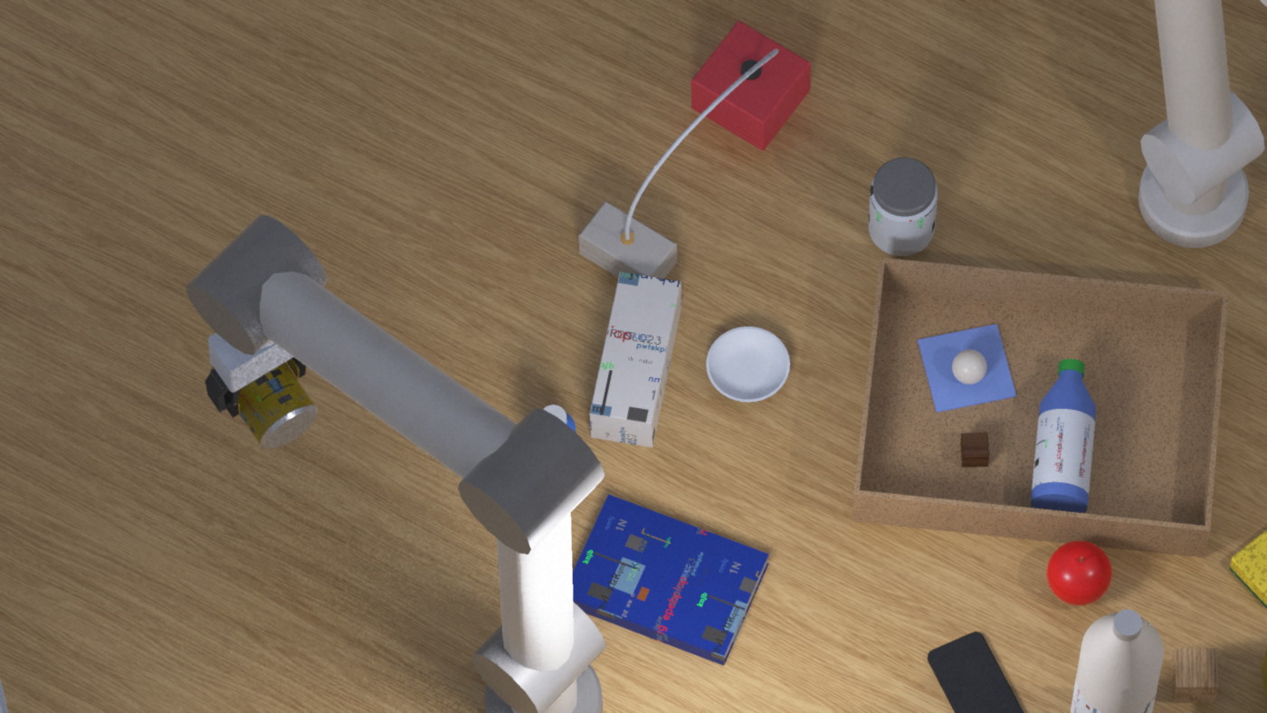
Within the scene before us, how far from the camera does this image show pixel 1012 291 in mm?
5639

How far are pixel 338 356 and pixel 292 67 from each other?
92.3 cm

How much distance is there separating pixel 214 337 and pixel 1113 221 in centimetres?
114.3

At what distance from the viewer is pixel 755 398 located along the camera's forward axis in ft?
18.395

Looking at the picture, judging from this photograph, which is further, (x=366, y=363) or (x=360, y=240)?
(x=360, y=240)

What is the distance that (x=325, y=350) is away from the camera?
498.1cm

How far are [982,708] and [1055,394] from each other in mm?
376

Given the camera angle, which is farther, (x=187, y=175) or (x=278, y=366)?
(x=187, y=175)

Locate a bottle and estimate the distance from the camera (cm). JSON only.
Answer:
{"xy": [1119, 666], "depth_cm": 519.2}

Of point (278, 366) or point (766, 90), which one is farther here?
point (766, 90)

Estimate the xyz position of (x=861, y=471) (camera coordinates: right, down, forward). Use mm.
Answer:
(256, 130, 5498)

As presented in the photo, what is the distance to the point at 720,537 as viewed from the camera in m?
5.518

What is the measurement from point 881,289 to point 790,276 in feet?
0.453

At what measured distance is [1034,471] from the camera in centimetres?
552.7

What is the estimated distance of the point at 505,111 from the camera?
579.1 centimetres

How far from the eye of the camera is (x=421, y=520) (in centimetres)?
556.4

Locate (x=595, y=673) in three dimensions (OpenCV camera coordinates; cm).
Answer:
(-4.3, 35.3, 544.4)

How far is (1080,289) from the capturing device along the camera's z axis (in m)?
5.614

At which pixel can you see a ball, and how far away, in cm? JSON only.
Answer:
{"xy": [969, 366], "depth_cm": 558.7}
